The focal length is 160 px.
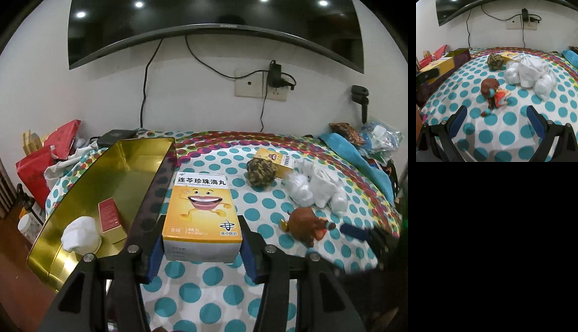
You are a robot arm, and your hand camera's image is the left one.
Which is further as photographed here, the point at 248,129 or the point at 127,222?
the point at 248,129

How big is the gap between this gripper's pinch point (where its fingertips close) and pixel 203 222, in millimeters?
26

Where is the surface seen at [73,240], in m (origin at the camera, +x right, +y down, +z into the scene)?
(-0.158, 0.079, 0.133)

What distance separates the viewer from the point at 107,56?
337 millimetres

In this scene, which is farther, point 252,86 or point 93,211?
point 252,86

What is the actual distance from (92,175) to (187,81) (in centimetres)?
36.4

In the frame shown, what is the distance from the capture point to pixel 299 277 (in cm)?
6.1

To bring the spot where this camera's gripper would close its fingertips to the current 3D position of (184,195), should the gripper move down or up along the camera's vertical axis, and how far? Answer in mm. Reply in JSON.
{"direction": "up", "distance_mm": 19}

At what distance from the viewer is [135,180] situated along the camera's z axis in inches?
11.93

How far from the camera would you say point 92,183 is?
10.06 inches

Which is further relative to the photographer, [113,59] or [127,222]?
[113,59]

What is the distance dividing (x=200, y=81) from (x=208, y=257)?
0.46 meters

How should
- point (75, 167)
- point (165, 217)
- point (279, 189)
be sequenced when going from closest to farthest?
point (165, 217) → point (279, 189) → point (75, 167)

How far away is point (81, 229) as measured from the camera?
14.8 centimetres

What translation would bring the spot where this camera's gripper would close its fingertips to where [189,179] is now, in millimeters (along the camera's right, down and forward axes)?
(-11, -32, 20)

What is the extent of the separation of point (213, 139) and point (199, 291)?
15.37 inches

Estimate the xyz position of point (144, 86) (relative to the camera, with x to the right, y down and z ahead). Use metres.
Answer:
(-0.173, -0.274, 0.400)

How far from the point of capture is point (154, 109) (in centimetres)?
46.5

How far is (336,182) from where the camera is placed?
19.0 centimetres

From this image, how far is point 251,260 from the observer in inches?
2.95

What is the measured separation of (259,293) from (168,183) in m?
0.23

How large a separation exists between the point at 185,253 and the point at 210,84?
1.483 feet

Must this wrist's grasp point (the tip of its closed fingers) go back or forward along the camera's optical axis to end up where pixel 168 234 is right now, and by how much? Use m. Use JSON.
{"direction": "back", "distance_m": 0.038}

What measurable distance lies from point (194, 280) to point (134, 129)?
513 millimetres

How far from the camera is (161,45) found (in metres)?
0.33

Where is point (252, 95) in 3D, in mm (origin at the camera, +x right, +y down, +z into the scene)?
(156, -247, 413)

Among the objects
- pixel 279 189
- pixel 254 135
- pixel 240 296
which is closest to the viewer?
pixel 240 296
